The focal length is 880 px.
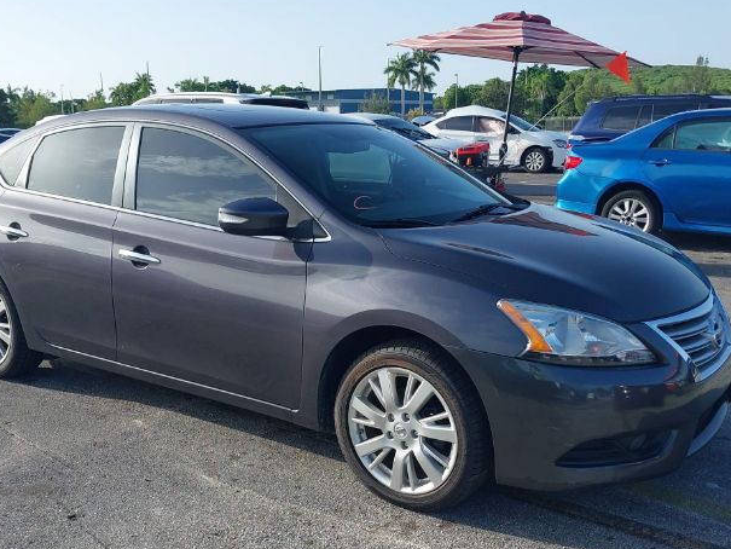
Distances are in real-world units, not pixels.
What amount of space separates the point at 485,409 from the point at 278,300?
1051 mm

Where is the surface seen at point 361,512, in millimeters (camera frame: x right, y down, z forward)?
(-15, 980, 3603)

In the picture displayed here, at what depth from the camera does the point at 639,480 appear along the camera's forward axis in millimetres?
3350

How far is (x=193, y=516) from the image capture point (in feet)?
11.7

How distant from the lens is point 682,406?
336 cm

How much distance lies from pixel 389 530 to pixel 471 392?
64cm

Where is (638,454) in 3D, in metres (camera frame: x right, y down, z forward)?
(1.04, 0.69, 3.36)

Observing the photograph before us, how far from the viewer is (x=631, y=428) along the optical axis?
3.27 metres

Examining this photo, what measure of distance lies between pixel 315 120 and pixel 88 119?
4.36ft

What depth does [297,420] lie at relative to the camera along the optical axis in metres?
3.94

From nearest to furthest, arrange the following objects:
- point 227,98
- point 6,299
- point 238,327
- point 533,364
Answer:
point 533,364 < point 238,327 < point 6,299 < point 227,98

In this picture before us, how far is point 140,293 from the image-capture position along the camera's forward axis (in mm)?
4350

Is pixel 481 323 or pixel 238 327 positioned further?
pixel 238 327

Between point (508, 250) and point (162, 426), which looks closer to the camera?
point (508, 250)

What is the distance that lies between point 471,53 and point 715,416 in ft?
33.5

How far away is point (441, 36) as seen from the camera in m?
13.2

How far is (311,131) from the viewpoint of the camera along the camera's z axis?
182 inches

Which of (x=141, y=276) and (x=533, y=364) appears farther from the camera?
(x=141, y=276)

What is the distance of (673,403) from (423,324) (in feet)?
3.23

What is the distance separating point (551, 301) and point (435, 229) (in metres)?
0.78

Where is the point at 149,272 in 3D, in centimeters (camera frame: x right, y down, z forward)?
(-107, -1, 431)

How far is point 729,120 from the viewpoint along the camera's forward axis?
9.50 m

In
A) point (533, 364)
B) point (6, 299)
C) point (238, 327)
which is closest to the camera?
point (533, 364)
